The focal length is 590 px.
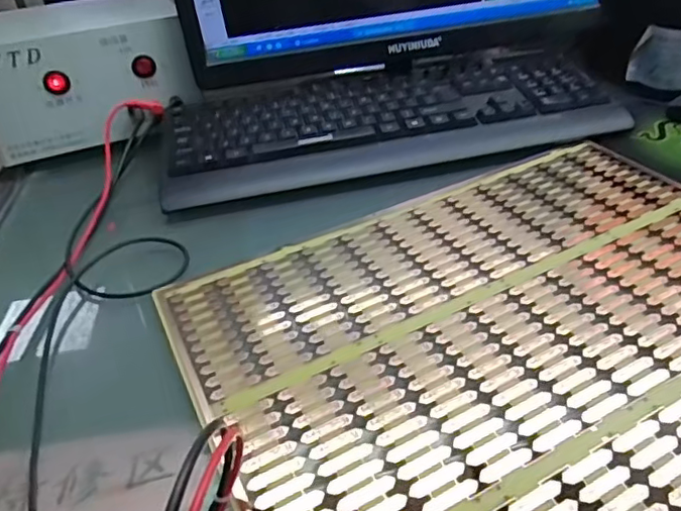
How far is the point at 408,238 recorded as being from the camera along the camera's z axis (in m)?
0.44

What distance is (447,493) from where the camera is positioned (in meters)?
0.27

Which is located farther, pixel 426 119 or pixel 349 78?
pixel 349 78

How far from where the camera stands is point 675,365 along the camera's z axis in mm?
319

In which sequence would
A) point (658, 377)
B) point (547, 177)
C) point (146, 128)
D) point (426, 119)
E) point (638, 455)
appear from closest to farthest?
point (638, 455) < point (658, 377) < point (547, 177) < point (426, 119) < point (146, 128)

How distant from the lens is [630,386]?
31.1cm

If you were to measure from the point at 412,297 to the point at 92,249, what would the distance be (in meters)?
0.26

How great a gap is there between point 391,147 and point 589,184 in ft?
0.59

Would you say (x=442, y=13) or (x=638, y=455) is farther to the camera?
(x=442, y=13)

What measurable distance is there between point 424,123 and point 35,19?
0.38 m

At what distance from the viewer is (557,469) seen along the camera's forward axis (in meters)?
0.28

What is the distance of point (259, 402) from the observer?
33.0 centimetres

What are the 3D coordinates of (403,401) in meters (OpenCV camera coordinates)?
(0.035, 0.080, 0.321)

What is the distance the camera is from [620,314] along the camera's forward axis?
35.5cm

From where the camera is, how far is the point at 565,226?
1.426ft

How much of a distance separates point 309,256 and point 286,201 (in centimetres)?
13.1

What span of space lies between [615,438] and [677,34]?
17.89 inches

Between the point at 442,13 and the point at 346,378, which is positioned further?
the point at 442,13

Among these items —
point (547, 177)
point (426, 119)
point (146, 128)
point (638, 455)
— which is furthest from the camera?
point (146, 128)

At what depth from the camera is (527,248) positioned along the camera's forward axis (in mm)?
418

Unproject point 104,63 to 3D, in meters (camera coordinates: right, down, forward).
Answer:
(-0.226, -0.185, 0.583)

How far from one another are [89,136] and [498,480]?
52.2 centimetres

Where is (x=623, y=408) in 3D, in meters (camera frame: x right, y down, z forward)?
(0.149, 0.080, 0.299)
